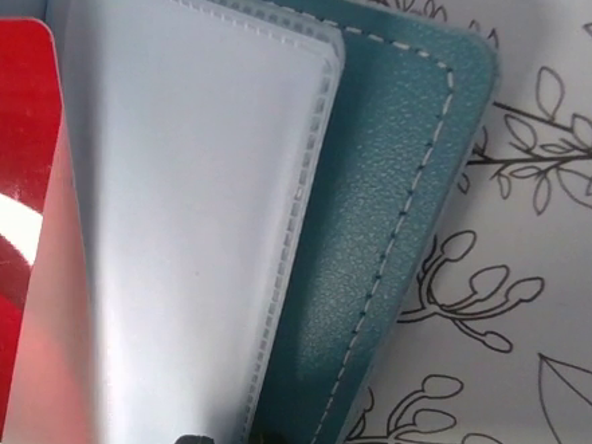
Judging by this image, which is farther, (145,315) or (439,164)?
(145,315)

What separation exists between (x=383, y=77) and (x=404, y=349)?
36 millimetres

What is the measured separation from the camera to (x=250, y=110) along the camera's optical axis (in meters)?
0.08

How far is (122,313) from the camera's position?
0.10 m

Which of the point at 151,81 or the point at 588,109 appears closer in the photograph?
the point at 588,109

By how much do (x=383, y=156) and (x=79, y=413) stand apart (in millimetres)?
80

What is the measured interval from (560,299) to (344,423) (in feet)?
0.12

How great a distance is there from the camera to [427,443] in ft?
0.27

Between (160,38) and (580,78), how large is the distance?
0.05 meters

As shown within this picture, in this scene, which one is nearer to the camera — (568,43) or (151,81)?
(568,43)

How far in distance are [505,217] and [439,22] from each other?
0.02 metres

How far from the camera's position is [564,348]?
2.80 inches

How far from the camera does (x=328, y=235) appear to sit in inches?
3.12

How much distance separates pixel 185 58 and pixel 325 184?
0.03 meters

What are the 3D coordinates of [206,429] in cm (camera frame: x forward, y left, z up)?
(9.5, 1.5, -3.5)

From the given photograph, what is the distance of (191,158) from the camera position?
3.33 inches

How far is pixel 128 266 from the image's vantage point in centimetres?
9.6

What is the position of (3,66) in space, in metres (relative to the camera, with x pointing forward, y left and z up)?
(0.084, 0.044, 0.024)

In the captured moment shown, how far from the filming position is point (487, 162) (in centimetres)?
7.2

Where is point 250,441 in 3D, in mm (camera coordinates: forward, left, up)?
(88, 7, -34)

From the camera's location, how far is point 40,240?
0.10m
